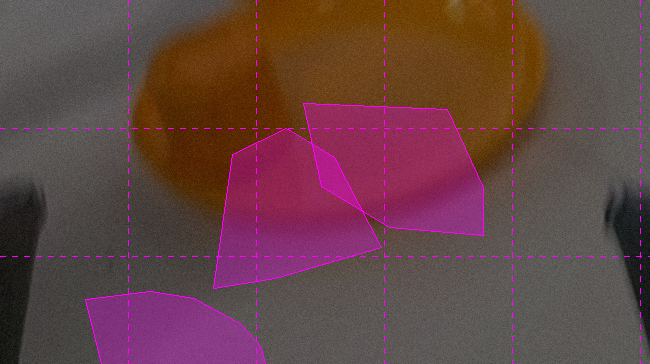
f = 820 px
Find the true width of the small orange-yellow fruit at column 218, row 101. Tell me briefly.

About 2.1 inches, judging by the image.

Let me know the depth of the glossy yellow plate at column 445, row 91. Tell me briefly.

Approximately 14.9 inches.

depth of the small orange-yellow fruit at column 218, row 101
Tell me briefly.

13.6 inches, roughly.

